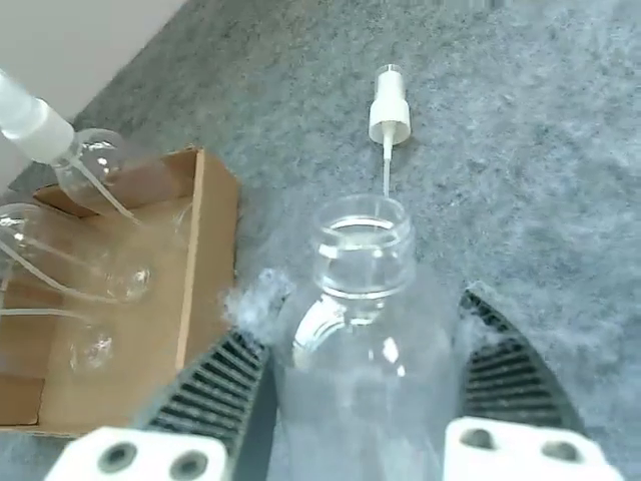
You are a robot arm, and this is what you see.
Let me know the depth of the box wall seen at <201, 252>.
(1) 49 centimetres
(2) 24 centimetres
(2) 24 centimetres
Depth reading at the point at <406, 335>?
(1) 10 centimetres
(2) 16 centimetres
(1) 10 centimetres
In terms of distance to the camera, which is greater: the point at <329, 413> or the point at <144, 33>?
(1) the point at <144, 33>
(2) the point at <329, 413>
(1) the point at <144, 33>
